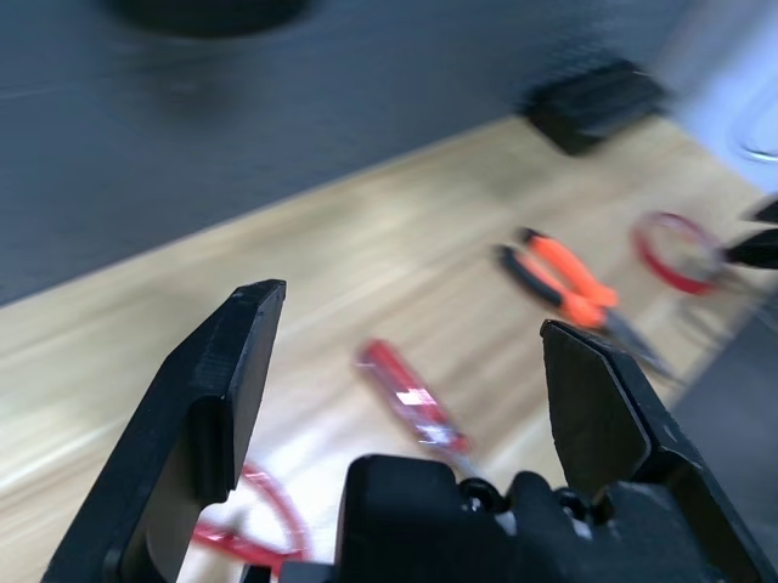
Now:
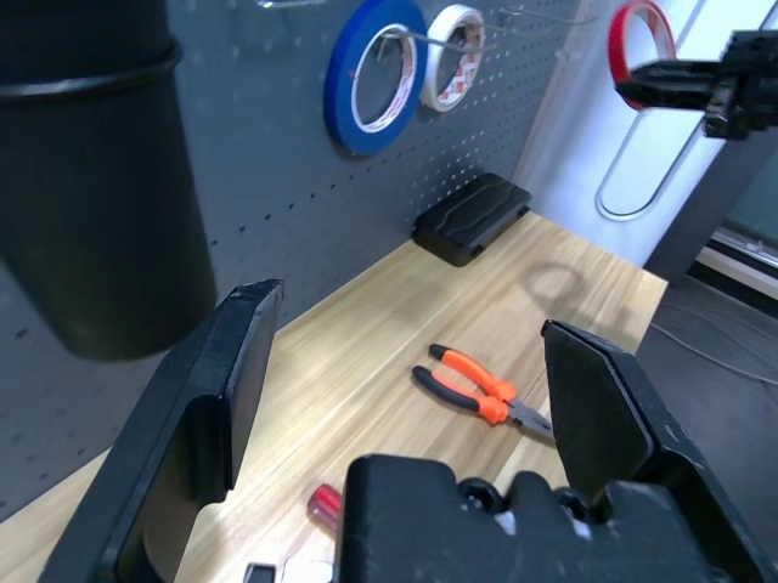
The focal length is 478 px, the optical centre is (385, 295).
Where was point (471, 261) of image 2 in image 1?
[585, 151]
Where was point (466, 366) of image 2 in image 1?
[560, 259]
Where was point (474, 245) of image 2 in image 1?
[591, 134]
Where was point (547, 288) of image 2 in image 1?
[670, 201]
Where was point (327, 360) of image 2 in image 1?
[403, 217]
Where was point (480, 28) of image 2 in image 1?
out of view
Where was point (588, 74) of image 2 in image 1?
out of view
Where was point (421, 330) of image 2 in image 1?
[516, 211]
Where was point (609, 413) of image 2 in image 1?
on the gripper
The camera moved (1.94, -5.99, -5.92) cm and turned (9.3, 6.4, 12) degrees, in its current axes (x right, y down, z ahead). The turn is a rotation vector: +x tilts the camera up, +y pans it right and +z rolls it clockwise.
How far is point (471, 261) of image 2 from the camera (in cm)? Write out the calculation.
Match in image 1: (585, 151)
Lens distortion: small
Corrected for the turn = (585, 151) rotated by (-9.3, -6.4, -12) degrees = (495, 206)
Disparity in y = 206 - 261 = -55 px
Pixels from centre = 206 - 295 = -89 px
Depth = (focal length × move down - pixels from centre × move ahead) / disparity = (478 × (-5.99) - (-89) × (-5.92)) / (-55) = (-2863.22 - 526.88) / (-55) = -3390.1 / (-55) = 61.6 cm
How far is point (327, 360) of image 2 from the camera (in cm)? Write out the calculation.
Match in image 1: (403, 217)
Lens distortion: small
Corrected for the turn = (403, 217) rotated by (-9.3, -6.4, -12) degrees = (342, 298)
Disparity in y = 298 - 360 = -62 px
Pixels from centre = 298 - 295 = 3 px
Depth = (focal length × move down - pixels from centre × move ahead) / disparity = (478 × (-5.99) - 3 × (-5.92)) / (-62) = (-2863.22 - (-17.76)) / (-62) = -2845.46 / (-62) = 45.9 cm
